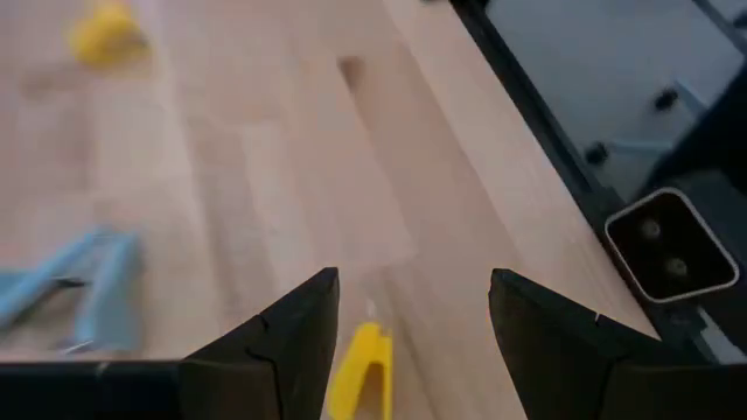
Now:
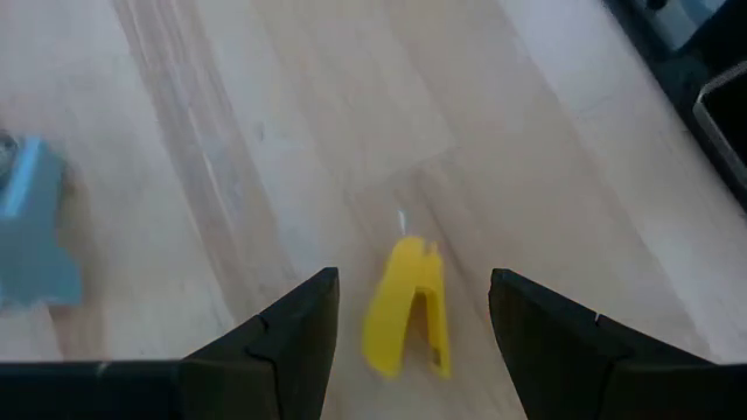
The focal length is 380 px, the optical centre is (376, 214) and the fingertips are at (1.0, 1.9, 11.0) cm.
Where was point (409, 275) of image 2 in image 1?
[366, 350]
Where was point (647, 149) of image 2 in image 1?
[568, 259]
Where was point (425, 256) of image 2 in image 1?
[381, 336]
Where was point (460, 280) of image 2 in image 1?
[411, 363]
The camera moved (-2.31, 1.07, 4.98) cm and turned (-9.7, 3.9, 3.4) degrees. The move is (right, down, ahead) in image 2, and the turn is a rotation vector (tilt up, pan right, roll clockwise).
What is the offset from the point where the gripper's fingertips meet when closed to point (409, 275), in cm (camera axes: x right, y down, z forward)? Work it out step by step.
In image 1: (366, 350)
Lens distortion: small
With the camera's turn undone = (366, 350) rotated by (9.7, -3.9, -3.4) degrees = (347, 282)
Parallax in x = 347 - 409 = -62 px
Pixels from centre = 347 - 376 = -29 px
Depth = (focal length × move right - pixels from centre × move ahead) / parallax = (380 × (-2.31) - (-29) × 4.98) / (-62) = (-877.8 - (-144.42)) / (-62) = -733.38 / (-62) = 11.8 cm
Right of the camera = (x - centre x) × depth / focal length = (409 - 376) × 11.8 / 380 = 1.0 cm
Down from the camera = (y - centre y) × depth / focal length = (275 - 214) × 11.8 / 380 = 1.9 cm
Offset = (right, down, depth) - fingertips = (1.0, 1.9, 11.8) - (1.0, 1.9, 11.0) = (0.0, 0.0, 0.8) cm
Would the fingertips close on that exact spot? maybe
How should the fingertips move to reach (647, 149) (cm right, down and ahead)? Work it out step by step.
In image 1: (568, 259)
Lens distortion: small
With the camera's turn undone = (568, 259) rotated by (9.7, -3.9, -3.4) degrees = (536, 184)
Parallax in x = 536 - 647 = -111 px
Pixels from centre = 536 - 376 = 160 px
Depth = (focal length × move right - pixels from centre × move ahead) / parallax = (380 × (-2.31) - 160 × 4.98) / (-111) = (-877.8 - 796.8) / (-111) = -1674.6 / (-111) = 15.1 cm
Right of the camera = (x - centre x) × depth / focal length = (647 - 376) × 15.1 / 380 = 10.8 cm
Down from the camera = (y - centre y) × depth / focal length = (149 - 214) × 15.1 / 380 = -2.6 cm
Offset = (right, down, depth) - fingertips = (10.8, -2.6, 15.1) - (1.0, 1.9, 11.0) = (9.8, -4.5, 4.1) cm
Would the fingertips close on that exact spot? no
